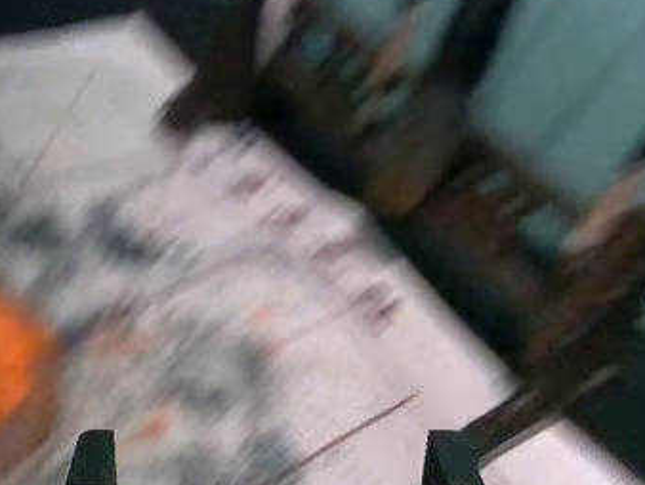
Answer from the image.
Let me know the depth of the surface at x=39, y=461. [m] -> 0.272 m
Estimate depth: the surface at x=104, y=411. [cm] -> 29.4 cm
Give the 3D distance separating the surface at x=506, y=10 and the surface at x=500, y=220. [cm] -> 9.4 cm
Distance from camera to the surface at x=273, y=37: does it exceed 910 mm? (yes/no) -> no
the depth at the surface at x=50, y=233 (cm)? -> 35.9 cm
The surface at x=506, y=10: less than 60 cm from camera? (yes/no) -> yes
